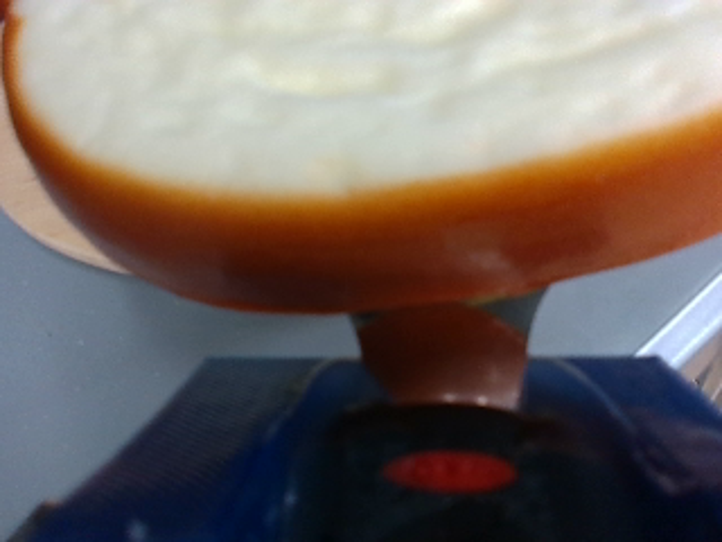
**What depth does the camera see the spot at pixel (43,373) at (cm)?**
about 17.5 centimetres

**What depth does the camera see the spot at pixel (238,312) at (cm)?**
about 17.4 centimetres

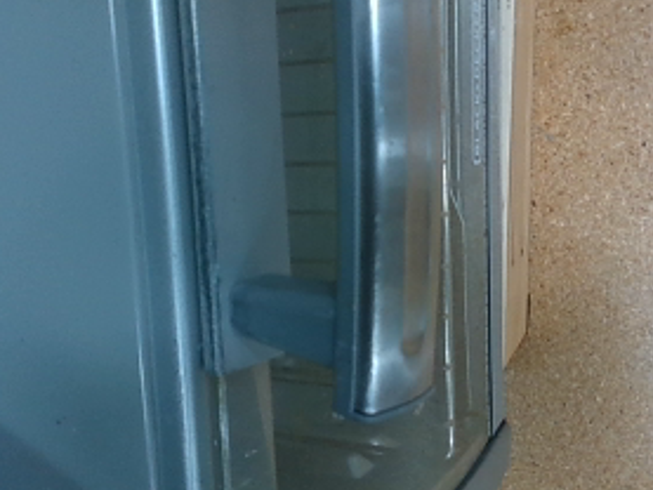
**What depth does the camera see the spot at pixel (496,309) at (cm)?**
about 30.1 centimetres

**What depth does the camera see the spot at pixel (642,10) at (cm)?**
about 32.9 centimetres

